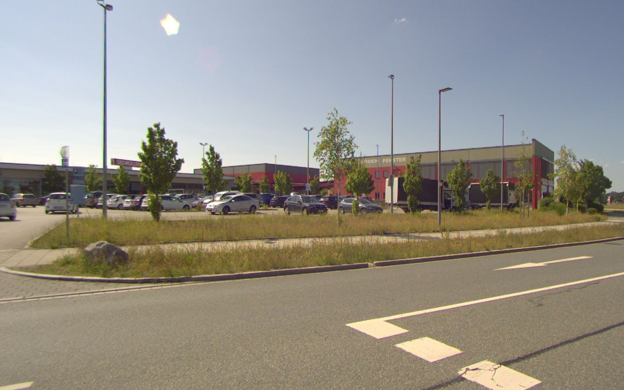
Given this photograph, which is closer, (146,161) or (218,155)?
(146,161)

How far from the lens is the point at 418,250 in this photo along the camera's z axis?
1098 centimetres

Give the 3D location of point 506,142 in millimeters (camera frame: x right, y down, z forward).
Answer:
(37136, -9657, 72280)

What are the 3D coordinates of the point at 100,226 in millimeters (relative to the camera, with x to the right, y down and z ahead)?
(-6665, 955, 12294)

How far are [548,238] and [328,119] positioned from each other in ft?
34.2

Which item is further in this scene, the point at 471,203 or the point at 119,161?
the point at 119,161

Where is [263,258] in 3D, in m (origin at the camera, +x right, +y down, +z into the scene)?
(-1.11, 1.38, 8.75)

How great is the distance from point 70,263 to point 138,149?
12.1 metres

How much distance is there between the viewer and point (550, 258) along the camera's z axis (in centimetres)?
1027

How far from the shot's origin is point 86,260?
26.8ft

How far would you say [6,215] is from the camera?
75.7ft

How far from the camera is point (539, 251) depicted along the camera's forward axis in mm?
11944

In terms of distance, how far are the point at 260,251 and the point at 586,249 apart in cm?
1072

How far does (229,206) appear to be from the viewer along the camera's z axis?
30375mm

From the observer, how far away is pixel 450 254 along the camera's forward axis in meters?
11.1

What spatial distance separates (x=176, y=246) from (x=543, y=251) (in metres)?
11.3

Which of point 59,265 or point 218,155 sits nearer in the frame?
point 59,265

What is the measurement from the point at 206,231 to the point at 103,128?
9403 millimetres

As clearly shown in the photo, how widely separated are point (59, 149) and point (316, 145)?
1094cm

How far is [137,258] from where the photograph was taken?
9081mm

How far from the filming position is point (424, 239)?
45.6 feet

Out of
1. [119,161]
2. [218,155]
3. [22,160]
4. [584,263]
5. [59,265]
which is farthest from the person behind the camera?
[22,160]

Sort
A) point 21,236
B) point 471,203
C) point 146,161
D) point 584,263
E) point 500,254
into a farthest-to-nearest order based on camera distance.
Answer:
point 471,203 > point 146,161 > point 21,236 > point 500,254 > point 584,263
